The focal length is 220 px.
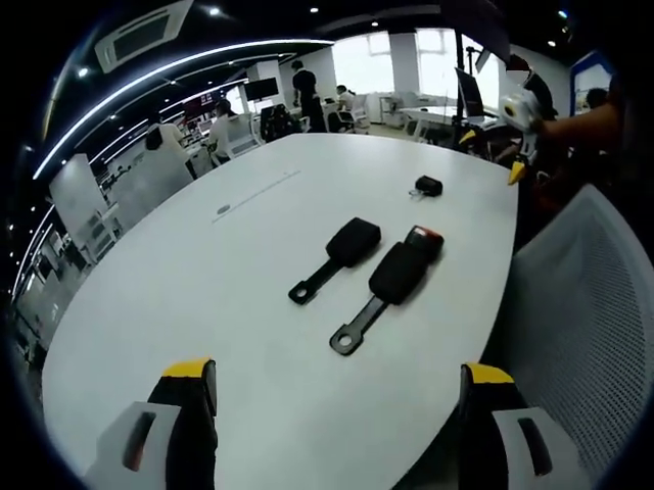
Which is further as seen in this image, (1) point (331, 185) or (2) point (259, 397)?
(1) point (331, 185)

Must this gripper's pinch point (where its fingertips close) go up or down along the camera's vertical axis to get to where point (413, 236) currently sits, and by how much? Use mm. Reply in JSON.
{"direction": "up", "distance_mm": 92}

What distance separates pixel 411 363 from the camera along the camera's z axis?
0.638 ft

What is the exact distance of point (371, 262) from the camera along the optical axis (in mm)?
298

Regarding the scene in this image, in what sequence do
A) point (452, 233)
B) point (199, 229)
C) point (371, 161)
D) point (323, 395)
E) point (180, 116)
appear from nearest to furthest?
point (323, 395) → point (452, 233) → point (199, 229) → point (371, 161) → point (180, 116)

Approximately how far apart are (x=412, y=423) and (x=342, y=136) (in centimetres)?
97.3

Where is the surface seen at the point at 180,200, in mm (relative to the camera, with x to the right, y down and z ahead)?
(-603, -231, 649)

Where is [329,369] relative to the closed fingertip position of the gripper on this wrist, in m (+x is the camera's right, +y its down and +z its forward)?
(-0.012, 0.054, 0.089)

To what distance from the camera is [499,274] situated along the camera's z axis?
0.25 m

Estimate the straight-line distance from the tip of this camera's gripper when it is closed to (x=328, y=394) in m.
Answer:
0.10

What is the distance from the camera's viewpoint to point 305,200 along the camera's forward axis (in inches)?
17.63

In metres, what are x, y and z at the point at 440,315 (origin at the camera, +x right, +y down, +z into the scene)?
(0.120, 0.064, 0.226)

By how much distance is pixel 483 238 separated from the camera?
300 millimetres

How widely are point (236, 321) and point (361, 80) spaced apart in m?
4.60

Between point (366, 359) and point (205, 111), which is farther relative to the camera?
point (205, 111)

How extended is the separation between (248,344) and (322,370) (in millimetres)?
97

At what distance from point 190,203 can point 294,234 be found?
1.636 feet

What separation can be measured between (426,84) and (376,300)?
3971 mm

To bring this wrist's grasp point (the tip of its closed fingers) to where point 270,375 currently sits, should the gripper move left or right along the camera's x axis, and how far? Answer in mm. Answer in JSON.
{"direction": "left", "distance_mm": 77}

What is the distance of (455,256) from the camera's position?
28.3cm

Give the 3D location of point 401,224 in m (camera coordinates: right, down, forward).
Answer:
(0.107, -0.062, 0.350)

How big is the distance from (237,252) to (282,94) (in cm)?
441.9

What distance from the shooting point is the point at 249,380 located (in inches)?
7.92

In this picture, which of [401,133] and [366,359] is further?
[401,133]

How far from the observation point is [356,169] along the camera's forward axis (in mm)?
531

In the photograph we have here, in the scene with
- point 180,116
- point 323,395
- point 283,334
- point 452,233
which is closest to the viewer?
point 323,395

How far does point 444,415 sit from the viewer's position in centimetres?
14.8
